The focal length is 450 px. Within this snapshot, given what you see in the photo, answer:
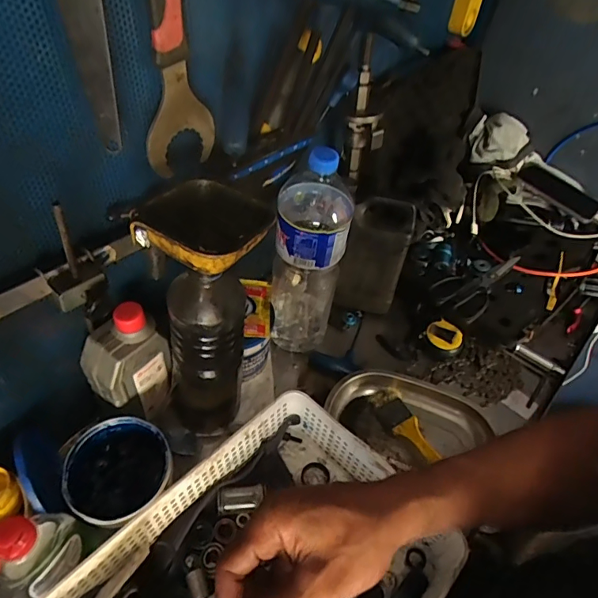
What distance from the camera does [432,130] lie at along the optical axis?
75.5cm

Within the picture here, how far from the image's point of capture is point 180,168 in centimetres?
46.3

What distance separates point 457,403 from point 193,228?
418 mm

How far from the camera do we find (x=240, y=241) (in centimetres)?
40.2

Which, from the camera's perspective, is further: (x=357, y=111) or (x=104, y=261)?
(x=357, y=111)

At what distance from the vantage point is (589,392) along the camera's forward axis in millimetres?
1077

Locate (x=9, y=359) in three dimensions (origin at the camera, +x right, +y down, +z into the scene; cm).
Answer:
(-28.0, 5.9, 44.0)

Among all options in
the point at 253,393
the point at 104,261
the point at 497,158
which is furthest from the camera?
the point at 497,158

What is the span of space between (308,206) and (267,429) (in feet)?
0.909

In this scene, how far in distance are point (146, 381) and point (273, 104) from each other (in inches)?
12.93

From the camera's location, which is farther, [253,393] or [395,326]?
[395,326]

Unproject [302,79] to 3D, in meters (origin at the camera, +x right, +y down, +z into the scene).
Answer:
(0.004, -0.217, 0.450)

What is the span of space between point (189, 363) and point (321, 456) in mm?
216

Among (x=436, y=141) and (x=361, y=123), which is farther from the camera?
(x=436, y=141)

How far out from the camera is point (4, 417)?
1.502ft

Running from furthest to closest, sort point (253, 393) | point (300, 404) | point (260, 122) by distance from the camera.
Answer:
1. point (253, 393)
2. point (300, 404)
3. point (260, 122)

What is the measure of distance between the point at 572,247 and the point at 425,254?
0.237m

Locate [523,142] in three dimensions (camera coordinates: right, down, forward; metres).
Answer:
(0.408, -0.284, 0.827)

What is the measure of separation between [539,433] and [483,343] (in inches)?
12.47

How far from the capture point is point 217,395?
1.653ft

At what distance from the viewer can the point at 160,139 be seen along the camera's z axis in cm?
40.7

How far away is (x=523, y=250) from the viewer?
0.745m

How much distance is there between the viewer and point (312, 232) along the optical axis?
49.1cm
